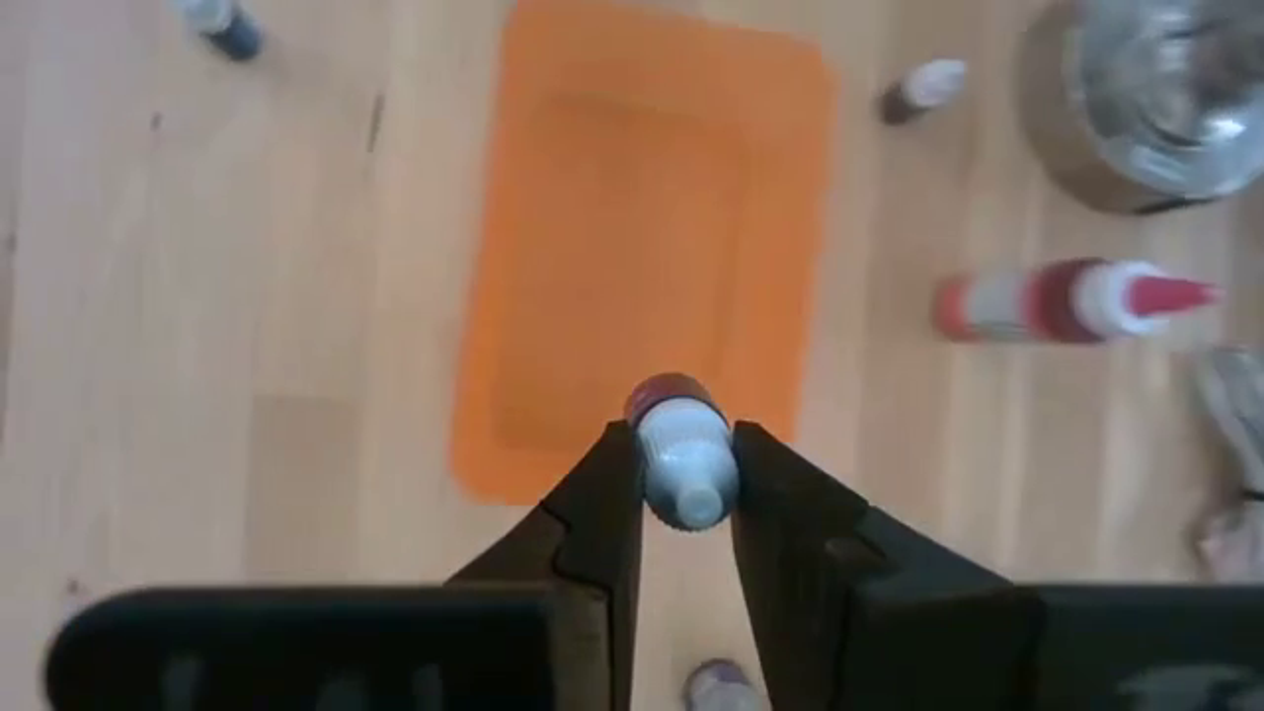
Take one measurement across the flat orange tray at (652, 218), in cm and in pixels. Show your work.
True size ≈ 16.1 cm
Opposite edges: (480, 241), (815, 285)
Size in pixels = sqrt((815 - 480)^2 + (285 - 241)^2) = 338 px
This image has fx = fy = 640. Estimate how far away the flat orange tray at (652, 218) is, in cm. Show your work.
Depth = focal length * true size / size in pixels = 640 * 16.1 / 338 = 30.5 cm
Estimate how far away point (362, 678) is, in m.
0.036
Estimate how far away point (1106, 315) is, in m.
0.232
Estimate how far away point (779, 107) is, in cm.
30.8
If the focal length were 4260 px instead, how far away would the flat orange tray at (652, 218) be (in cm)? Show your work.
Depth = focal length * true size / size in pixels = 4260 * 16.1 / 338 = 202.9 cm
